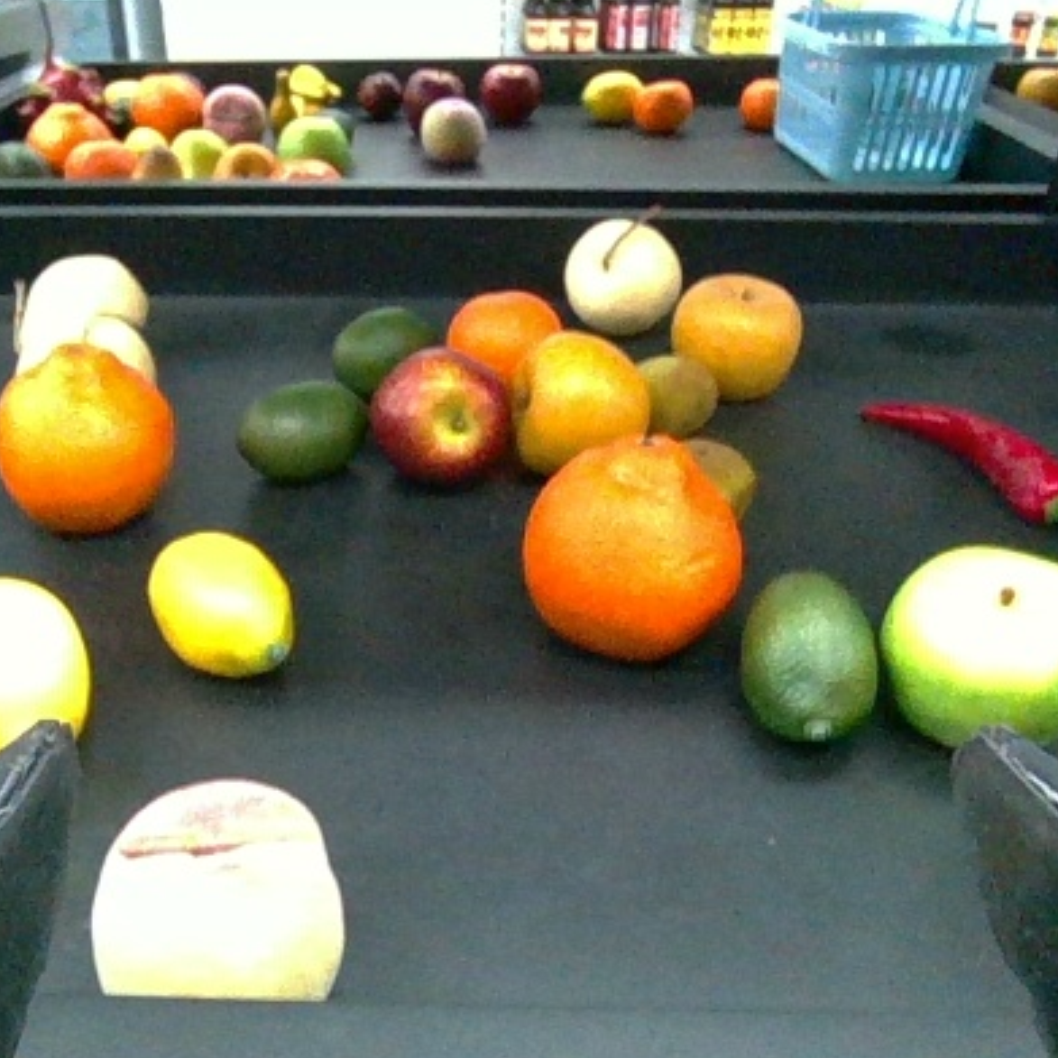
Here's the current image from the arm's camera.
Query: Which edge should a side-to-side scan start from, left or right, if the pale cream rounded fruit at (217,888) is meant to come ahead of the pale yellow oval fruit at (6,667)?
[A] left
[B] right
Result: B
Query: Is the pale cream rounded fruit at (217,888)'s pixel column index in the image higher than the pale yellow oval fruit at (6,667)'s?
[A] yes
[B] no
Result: A
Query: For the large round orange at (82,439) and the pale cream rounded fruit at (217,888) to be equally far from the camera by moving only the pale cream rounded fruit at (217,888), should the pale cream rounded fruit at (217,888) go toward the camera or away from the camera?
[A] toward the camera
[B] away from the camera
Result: B
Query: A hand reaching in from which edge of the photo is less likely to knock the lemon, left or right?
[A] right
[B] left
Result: A
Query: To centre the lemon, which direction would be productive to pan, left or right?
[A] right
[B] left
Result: B
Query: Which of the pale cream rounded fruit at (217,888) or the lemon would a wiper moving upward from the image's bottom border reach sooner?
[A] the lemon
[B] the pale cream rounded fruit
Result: B
